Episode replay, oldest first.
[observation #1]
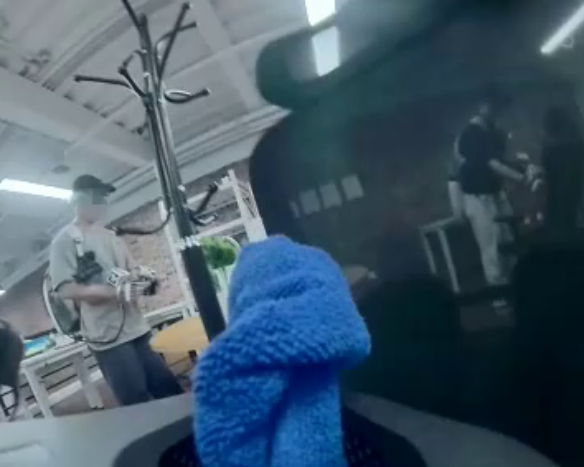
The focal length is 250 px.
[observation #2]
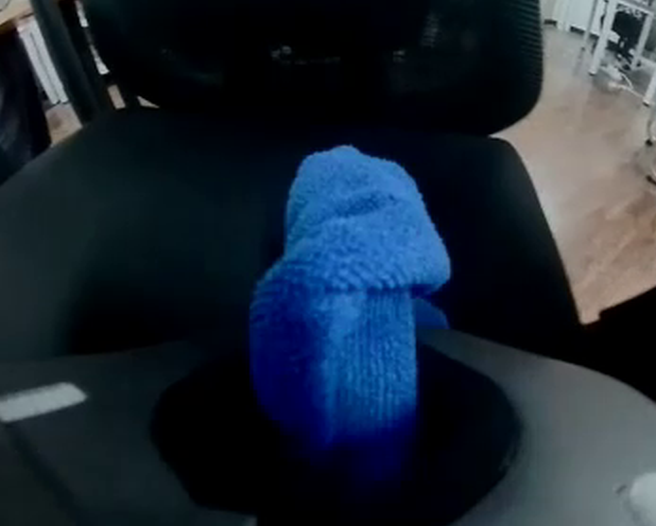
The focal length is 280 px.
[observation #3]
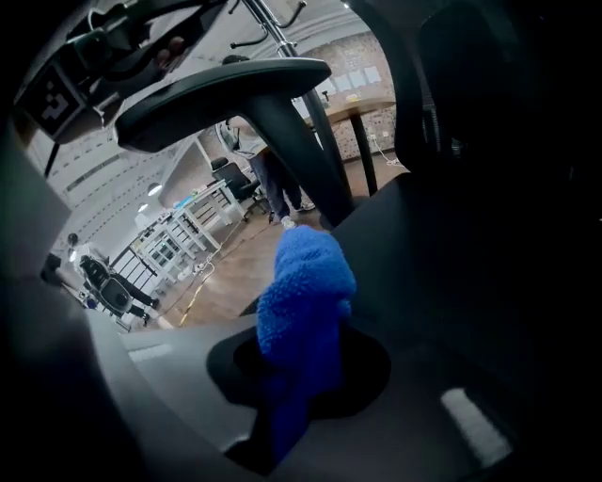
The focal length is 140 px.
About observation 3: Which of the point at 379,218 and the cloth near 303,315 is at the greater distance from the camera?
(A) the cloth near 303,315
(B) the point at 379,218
B

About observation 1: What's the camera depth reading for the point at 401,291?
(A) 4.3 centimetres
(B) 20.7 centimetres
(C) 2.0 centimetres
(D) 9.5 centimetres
B

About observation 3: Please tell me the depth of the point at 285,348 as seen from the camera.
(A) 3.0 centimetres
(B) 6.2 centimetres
B

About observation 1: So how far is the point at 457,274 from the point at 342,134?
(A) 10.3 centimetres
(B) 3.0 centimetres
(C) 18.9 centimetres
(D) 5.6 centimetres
C

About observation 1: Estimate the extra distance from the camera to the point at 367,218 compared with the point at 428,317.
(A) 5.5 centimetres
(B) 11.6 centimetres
A

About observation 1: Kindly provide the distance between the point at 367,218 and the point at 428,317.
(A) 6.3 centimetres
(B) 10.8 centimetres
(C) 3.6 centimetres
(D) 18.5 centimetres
B

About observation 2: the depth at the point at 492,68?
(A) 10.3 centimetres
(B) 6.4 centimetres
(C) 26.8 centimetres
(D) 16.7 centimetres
D

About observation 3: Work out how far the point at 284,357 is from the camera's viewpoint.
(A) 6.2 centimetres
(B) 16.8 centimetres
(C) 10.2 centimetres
A

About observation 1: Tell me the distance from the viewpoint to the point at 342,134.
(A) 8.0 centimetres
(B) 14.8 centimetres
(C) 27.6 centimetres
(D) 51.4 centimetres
C

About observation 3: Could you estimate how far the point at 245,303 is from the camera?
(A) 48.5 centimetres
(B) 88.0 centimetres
B

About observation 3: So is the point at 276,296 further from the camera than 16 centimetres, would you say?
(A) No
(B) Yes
A

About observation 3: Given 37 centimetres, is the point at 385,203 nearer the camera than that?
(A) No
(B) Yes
B

